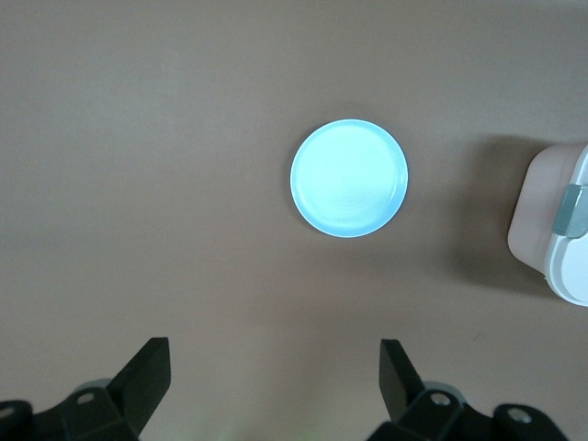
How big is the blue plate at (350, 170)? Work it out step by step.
True size ~ 18.5 cm
Edge pixels: (349, 119), (349, 237)
Size in pixels = 237 - 119 = 118 px
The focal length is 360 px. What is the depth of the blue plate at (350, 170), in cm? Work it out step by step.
Depth = focal length * true size / size in pixels = 360 * 18.5 / 118 = 56.4 cm
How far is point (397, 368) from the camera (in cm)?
12.5
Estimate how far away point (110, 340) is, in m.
0.625
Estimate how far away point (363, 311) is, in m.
0.623
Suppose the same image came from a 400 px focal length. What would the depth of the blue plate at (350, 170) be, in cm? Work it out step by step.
Depth = focal length * true size / size in pixels = 400 * 18.5 / 118 = 62.7 cm
